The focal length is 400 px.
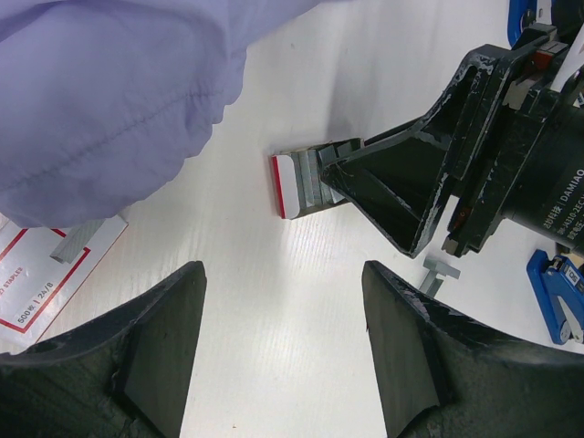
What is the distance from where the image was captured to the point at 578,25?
0.344 m

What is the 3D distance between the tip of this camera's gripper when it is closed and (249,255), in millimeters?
89

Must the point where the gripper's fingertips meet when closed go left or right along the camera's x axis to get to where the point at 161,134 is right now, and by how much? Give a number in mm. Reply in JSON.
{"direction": "left", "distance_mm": 43}

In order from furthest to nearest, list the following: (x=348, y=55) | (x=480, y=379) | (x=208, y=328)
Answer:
1. (x=348, y=55)
2. (x=208, y=328)
3. (x=480, y=379)

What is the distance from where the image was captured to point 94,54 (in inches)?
4.71

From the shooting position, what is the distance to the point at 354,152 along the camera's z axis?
0.712 ft

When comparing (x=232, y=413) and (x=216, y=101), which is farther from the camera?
(x=232, y=413)

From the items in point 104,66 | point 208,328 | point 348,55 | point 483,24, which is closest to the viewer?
point 104,66

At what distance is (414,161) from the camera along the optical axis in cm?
18.7

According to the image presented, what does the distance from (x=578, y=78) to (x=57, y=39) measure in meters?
0.187

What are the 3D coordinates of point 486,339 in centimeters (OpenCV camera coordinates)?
(3.8, 2.3, 7.6)

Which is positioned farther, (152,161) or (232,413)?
(232,413)

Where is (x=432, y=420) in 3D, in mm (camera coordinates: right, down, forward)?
(28, 40, 78)

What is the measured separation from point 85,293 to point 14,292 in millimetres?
31

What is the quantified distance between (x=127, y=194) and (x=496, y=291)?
0.390 meters

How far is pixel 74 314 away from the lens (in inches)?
7.25

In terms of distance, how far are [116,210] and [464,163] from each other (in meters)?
0.136

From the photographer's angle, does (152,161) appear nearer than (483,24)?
Yes

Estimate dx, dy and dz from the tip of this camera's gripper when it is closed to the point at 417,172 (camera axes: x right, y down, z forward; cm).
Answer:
(6.3, -4.1, 4.0)

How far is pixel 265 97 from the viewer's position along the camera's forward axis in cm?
23.2

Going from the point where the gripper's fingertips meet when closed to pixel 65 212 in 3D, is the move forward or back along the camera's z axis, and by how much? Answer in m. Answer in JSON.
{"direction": "back", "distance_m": 0.021}

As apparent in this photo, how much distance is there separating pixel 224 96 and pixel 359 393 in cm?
25.0

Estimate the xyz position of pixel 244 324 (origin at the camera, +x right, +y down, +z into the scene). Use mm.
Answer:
(-29, 64, 238)

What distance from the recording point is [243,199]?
0.754 feet

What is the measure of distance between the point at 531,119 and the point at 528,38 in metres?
0.062

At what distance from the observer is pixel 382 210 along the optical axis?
214mm

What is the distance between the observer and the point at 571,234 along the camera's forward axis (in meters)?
0.163
